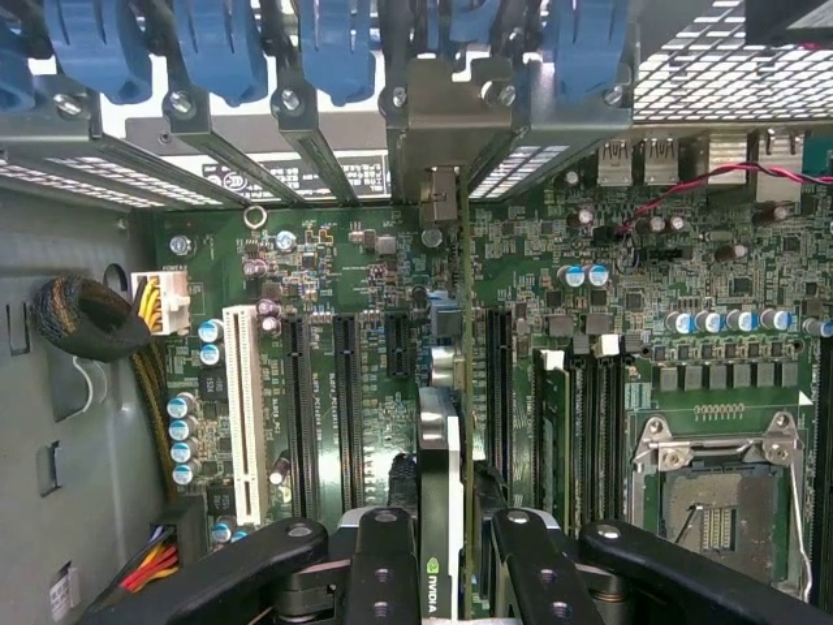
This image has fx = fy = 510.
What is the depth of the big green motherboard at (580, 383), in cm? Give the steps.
Real span ≈ 27.7 cm
Edge pixels: (169, 370), (819, 391)
Span in the image = √((819 - 169)² + (391 - 370)²) = 650 px
Depth = focal length × real span / span in the image = 510 × 27.7 / 650 = 21.7 cm
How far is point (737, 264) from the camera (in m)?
0.214
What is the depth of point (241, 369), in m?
0.201
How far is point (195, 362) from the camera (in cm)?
20.8
